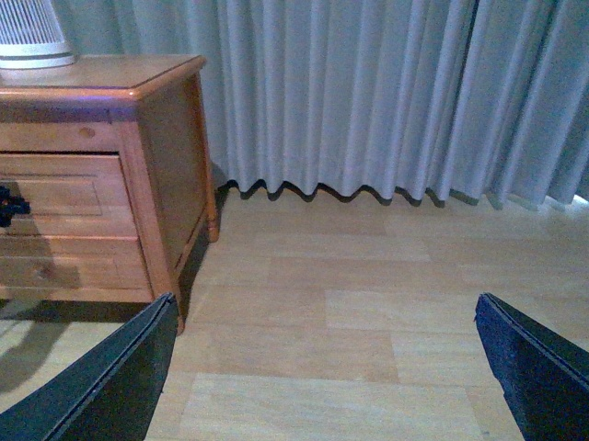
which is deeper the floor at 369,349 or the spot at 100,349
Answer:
The floor at 369,349.
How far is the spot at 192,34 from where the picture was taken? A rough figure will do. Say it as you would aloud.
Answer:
Thirty-six inches.
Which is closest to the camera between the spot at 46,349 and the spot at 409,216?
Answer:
The spot at 46,349.
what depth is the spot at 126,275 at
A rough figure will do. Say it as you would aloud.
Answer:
Twenty-six inches.
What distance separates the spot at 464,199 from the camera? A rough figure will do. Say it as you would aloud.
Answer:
Fifty-two inches.
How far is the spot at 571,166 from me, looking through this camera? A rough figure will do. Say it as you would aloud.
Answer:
Forty-five inches.
